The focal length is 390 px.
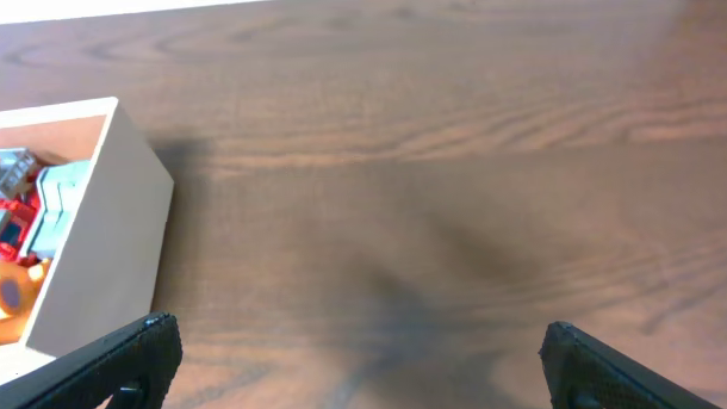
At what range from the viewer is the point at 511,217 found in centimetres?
32.7

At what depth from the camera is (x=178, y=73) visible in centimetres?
47.0

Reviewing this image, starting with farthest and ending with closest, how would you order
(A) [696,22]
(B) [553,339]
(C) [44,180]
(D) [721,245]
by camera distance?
(A) [696,22] → (D) [721,245] → (C) [44,180] → (B) [553,339]

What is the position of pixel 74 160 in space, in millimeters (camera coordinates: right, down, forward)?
(-236, -36, 310)

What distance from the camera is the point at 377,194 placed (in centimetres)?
34.8

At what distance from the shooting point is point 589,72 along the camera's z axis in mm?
433

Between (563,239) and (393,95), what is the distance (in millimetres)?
225

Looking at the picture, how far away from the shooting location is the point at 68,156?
307 mm

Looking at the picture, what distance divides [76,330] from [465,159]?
0.319 m

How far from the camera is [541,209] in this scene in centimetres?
33.0

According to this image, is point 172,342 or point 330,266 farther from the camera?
point 330,266

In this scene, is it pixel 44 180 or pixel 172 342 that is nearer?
pixel 172 342

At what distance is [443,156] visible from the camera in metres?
0.371

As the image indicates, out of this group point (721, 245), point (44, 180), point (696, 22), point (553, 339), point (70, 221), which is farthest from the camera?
point (696, 22)

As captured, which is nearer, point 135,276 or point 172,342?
point 172,342

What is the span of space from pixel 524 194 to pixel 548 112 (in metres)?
0.115

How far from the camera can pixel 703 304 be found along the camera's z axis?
0.907 feet

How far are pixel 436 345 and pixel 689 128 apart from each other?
0.333 m

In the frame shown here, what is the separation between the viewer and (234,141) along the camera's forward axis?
397 millimetres

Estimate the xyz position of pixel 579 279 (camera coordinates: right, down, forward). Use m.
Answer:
(0.163, 0.057, 0.292)

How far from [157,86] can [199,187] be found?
0.180 metres

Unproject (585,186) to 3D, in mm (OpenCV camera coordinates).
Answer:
(196, -16, 342)

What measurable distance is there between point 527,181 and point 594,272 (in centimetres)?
9.4
